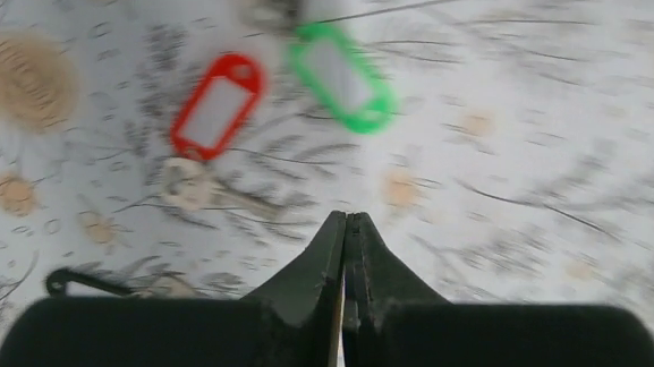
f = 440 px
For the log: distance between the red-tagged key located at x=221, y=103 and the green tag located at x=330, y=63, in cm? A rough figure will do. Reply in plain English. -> Measured in 3D, the distance from the red-tagged key located at x=221, y=103 to the green tag located at x=330, y=63 is 5 cm.
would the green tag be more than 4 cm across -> no
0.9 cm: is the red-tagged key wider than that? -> yes
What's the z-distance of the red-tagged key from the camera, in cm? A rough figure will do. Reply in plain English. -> In camera coordinates, the red-tagged key has a depth of 17 cm.
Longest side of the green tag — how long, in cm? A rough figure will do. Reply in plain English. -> Tip to tip, the green tag measures about 5 cm.
